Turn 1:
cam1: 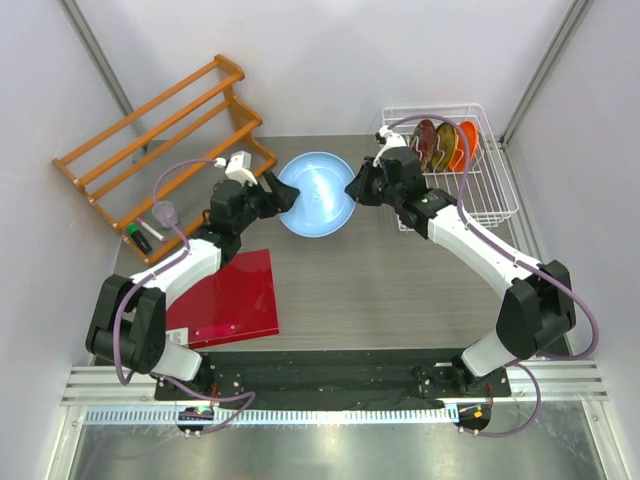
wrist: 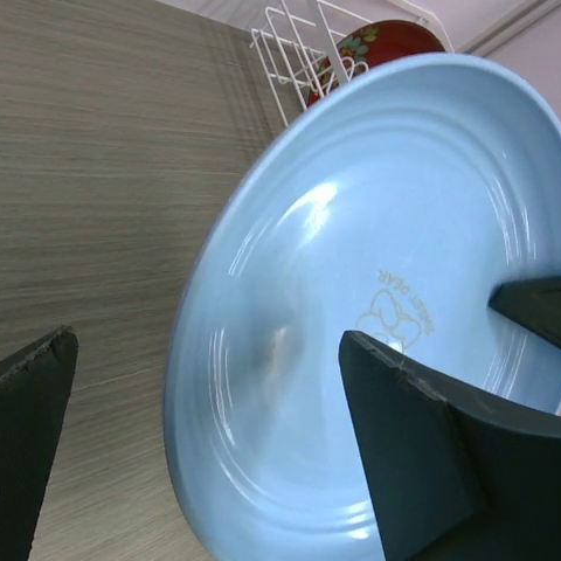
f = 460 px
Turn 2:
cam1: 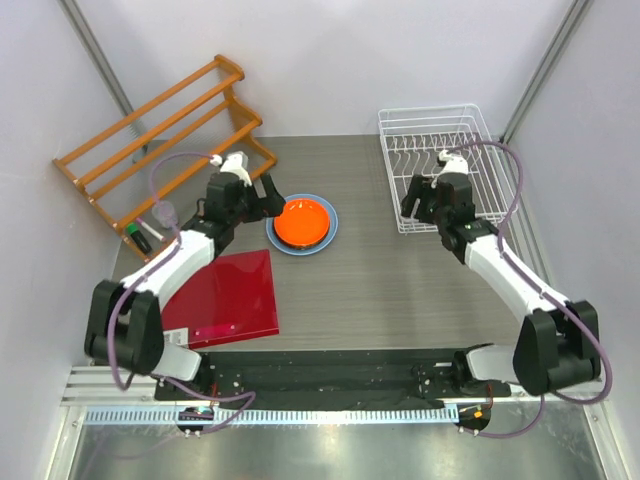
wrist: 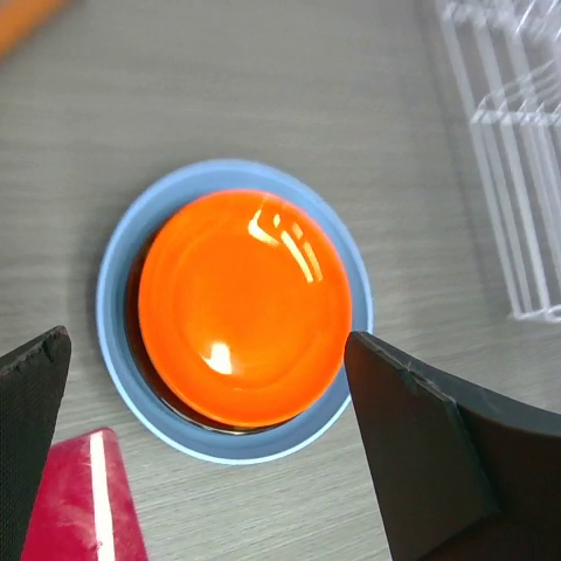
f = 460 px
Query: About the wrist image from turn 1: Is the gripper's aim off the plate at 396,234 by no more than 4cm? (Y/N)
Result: N
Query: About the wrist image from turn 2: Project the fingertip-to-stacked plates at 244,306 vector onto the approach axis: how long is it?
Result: 10.2cm
